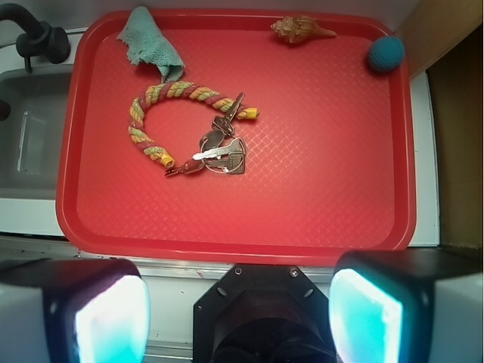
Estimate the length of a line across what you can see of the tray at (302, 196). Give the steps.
True size ~ 41.8 cm
Opposite edges: (65, 130), (412, 142)
Size in the image = sqrt((412 - 65)**2 + (142 - 130)**2) = 347 px
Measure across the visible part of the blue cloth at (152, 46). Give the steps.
True size ~ 5.0 cm
Opposite edges: (130, 62), (165, 38)
Size in the image = sqrt((165 - 130)**2 + (62 - 38)**2) = 42 px
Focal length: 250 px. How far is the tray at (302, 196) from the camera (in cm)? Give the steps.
Depth = focal length * true size / size in the image = 250 * 41.8 / 347 = 30.1 cm
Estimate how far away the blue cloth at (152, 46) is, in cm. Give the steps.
Depth = focal length * true size / size in the image = 250 * 5.0 / 42 = 29.8 cm
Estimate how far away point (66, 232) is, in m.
0.287
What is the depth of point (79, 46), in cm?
31.3
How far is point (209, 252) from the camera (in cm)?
27.4
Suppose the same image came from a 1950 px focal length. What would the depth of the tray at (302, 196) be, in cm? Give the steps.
Depth = focal length * true size / size in the image = 1950 * 41.8 / 347 = 234.9 cm
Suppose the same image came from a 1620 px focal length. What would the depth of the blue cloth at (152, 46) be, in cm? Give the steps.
Depth = focal length * true size / size in the image = 1620 * 5.0 / 42 = 192.9 cm
